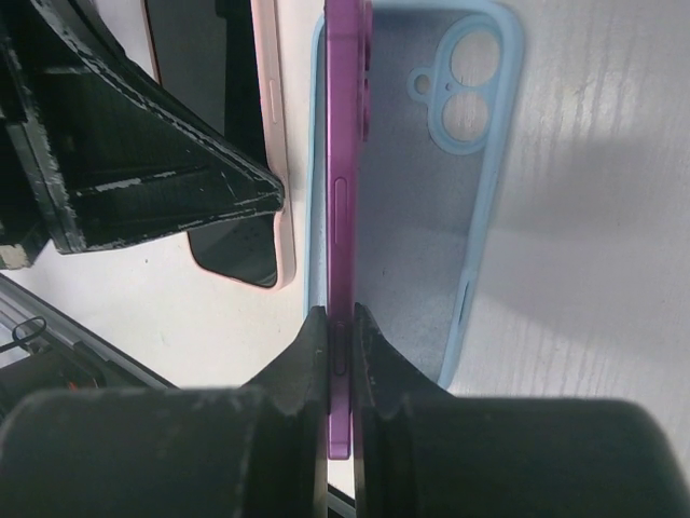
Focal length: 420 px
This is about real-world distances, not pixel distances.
Q: I'd like to know the distance between the spot at pixel [337, 214] and the spot at pixel [629, 166]. Round it.
A: Best guess: 9 centimetres.
Q: What's the range from the camera to the spot at pixel [362, 46]? Round it.
A: 10 centimetres, roughly.
Q: Say the depth of the spot at pixel [215, 190]. Round it.
A: About 17 centimetres from the camera.
Q: depth of the spot at pixel [337, 214]
Round it.
A: About 11 centimetres from the camera.
Q: Please tell me the depth of the spot at pixel [629, 166] as seen from the camera. Round it.
A: About 12 centimetres from the camera.
Q: Camera distance of the spot at pixel [419, 227]? Round it.
A: Roughly 16 centimetres.
Q: depth from camera for the spot at pixel [47, 174]
Round it.
A: The depth is 14 centimetres.
Q: What's the distance to the spot at pixel [453, 474] from the camera position? Round it.
A: Somewhere near 3 centimetres.
